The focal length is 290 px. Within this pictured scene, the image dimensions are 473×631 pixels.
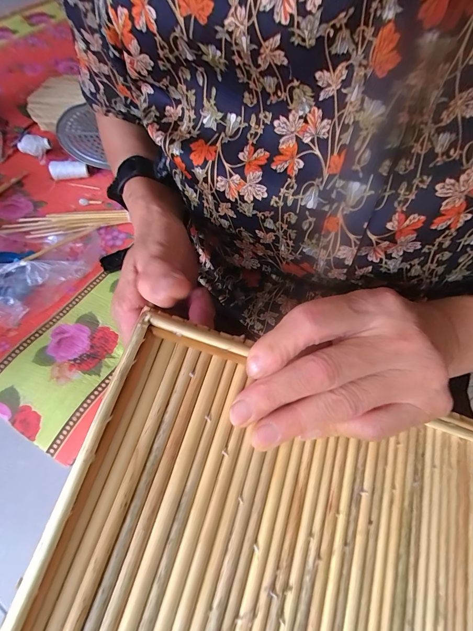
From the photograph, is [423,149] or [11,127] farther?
[11,127]

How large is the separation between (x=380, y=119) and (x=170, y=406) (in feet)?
0.582

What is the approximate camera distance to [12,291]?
662 millimetres

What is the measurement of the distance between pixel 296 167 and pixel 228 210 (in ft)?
0.177

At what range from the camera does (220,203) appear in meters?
0.206

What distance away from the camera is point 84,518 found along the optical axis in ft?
0.454

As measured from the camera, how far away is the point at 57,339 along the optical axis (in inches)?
26.14

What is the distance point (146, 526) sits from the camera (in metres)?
0.142

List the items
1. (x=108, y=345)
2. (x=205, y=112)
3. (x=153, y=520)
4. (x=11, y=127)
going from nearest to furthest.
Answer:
(x=153, y=520)
(x=205, y=112)
(x=108, y=345)
(x=11, y=127)

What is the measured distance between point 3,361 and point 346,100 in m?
0.764

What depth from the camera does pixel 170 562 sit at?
142 mm

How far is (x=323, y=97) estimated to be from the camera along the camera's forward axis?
0.494ft

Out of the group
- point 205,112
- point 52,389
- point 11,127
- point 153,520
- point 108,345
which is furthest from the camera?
point 11,127

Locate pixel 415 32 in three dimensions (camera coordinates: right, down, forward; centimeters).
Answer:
(7.1, -11.3, 11.7)

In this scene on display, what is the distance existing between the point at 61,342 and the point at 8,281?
0.182 m

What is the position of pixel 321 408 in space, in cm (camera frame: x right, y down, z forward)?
(4.4, 4.9, 15.5)

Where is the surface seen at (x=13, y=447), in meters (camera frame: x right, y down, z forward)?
(-0.464, 0.275, 0.613)

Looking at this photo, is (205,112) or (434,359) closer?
(434,359)

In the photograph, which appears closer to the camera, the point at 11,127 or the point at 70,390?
the point at 70,390

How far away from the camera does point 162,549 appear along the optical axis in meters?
0.142

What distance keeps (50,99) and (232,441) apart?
1.414 m

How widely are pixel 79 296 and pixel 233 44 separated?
70.7 cm

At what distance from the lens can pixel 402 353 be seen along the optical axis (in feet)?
0.482
